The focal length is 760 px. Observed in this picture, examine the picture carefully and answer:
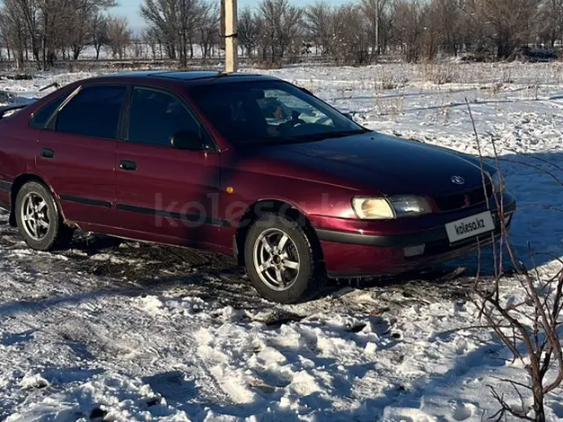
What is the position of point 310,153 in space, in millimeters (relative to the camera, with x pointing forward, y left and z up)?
(5284, -200, 398)

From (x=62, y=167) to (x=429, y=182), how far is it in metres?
3.02

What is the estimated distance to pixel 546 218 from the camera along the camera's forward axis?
7069 mm

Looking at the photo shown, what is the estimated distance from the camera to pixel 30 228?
21.6ft

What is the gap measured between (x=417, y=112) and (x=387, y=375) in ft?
40.8

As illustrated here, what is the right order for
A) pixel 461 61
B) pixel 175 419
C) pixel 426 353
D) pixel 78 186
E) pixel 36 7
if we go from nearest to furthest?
pixel 175 419
pixel 426 353
pixel 78 186
pixel 461 61
pixel 36 7

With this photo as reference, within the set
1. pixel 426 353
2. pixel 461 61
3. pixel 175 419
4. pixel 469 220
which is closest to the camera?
pixel 175 419

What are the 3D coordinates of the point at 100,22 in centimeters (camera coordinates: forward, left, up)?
(6580, 1588, 1648)

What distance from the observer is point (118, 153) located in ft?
19.1

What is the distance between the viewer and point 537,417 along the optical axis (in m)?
2.64

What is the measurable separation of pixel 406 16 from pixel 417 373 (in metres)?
51.9

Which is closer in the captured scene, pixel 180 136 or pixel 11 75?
pixel 180 136

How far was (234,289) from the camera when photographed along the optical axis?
5.47 m

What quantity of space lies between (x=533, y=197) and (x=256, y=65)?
32047 mm

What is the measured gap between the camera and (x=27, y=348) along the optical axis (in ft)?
14.3

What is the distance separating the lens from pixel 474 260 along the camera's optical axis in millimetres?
6061

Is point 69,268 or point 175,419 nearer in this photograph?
point 175,419

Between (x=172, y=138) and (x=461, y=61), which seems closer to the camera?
(x=172, y=138)

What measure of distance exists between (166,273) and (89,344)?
61.2 inches

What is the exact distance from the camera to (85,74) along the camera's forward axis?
105 feet

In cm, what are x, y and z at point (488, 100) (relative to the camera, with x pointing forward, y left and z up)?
(1793, -486, 261)

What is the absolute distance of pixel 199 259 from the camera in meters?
6.31

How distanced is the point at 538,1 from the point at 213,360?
47057 mm
